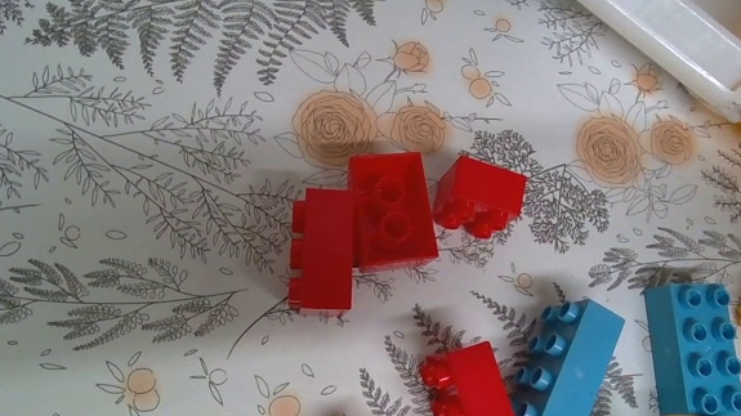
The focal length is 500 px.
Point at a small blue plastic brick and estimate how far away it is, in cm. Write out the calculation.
Position in the image: (697, 366)
Edges: (654, 358), (734, 347)
Span in the image = √((734 - 654)² + (358 - 347)²) = 81 px
Real span ≈ 3.7 cm
Depth = focal length × real span / span in the image = 500 × 3.7 / 81 = 22.8 cm
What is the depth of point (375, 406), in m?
0.22
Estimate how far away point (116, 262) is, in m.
0.21
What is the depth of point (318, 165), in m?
0.23
